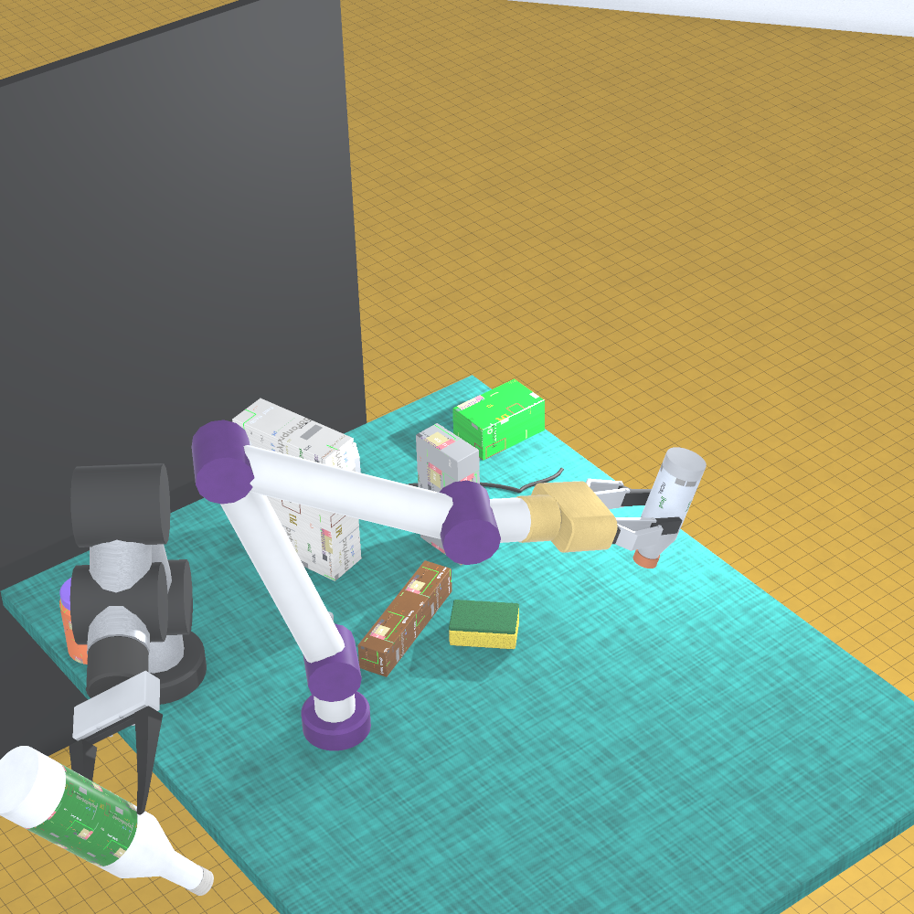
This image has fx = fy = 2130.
How much extra depth does the sponge near (x=483, y=624) have over the bottle near (x=90, y=821) in metres? Round it.
=> 0.5 m
Say how much deeper the surface at (x=491, y=210) sits than the box near (x=499, y=419). In metres, please. Round it.
=> 1.9 m
What is the Euclidean distance between the bottle near (x=90, y=821) and the box near (x=499, y=419) in metres? Round it.
=> 1.0 m
Taking 8 m as the threshold, is the surface at (x=794, y=55) beyond it from the camera? (yes/no)
=> No
Not the pixel distance, the real one: how far is the sponge near (x=483, y=624) from the surface at (x=344, y=631) in metres? Round it.
=> 0.2 m
ok so the surface at (x=415, y=599) and the surface at (x=63, y=750), which one is further away from the camera in this shot
=> The surface at (x=63, y=750)
Work out how far the surface at (x=344, y=631) is from the camera's viewpoint. In metres, please. Round it.
=> 2.6 m
In the actual world, the surface at (x=63, y=750) is how far from the surface at (x=794, y=55) in metres? Round it.
=> 2.9 m
